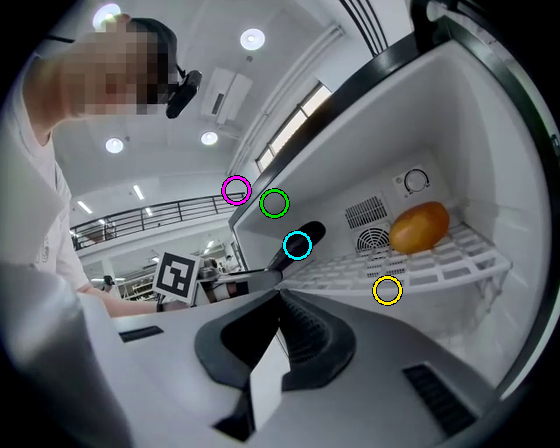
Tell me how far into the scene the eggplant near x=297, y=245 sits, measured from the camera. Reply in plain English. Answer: 21.9 cm from the camera.
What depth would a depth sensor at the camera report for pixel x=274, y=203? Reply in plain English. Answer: That's 20.9 cm.
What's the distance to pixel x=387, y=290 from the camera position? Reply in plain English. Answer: It's about 10.7 cm away.
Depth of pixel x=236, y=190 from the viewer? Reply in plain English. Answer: Around 500.6 cm.
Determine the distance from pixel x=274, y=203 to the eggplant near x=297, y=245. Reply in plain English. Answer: Somewhere around 8.0 cm.
